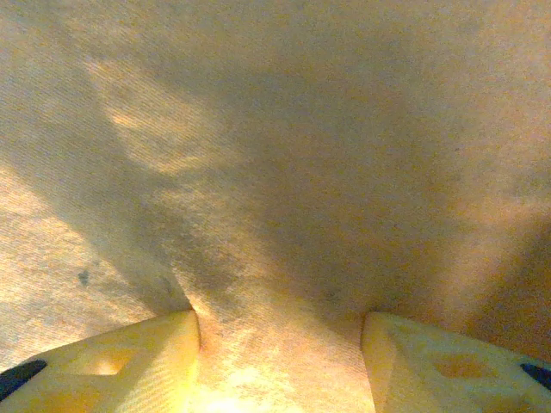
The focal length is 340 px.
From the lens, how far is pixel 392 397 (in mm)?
72

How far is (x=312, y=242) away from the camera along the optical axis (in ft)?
0.276

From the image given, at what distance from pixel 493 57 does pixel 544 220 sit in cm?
4.1

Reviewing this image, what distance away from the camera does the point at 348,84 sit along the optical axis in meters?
0.071

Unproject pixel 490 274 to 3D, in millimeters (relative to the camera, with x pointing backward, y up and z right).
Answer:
(-86, -18, 56)

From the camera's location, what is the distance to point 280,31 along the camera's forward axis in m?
0.068

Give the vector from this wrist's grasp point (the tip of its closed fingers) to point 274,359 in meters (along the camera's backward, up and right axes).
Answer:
(-0.004, -0.010, -0.002)

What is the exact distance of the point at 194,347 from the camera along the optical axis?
8.9 centimetres

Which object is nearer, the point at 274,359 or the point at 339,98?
the point at 339,98

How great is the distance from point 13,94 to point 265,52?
57 mm

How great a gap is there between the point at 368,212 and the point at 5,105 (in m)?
0.087

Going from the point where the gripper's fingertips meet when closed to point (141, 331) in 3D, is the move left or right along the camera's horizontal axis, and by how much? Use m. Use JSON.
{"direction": "left", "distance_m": 0.032}

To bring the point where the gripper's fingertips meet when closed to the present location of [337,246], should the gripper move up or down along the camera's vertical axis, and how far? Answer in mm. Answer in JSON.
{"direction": "up", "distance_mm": 24}

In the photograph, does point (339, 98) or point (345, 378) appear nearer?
point (339, 98)

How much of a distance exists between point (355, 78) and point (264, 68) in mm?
20

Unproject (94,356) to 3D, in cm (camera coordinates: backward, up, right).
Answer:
(-6.9, -3.1, -3.8)

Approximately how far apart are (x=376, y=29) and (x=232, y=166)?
0.137 feet

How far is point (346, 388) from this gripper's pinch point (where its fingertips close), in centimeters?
3.0

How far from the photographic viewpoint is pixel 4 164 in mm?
79

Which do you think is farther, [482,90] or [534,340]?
[534,340]

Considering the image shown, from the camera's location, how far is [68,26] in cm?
6.9

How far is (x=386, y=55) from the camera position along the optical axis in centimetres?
6.9

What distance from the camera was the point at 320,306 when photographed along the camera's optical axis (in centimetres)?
9.0

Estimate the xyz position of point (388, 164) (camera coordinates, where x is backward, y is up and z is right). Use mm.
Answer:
(-77, 10, 26)

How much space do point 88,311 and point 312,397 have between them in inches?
2.78
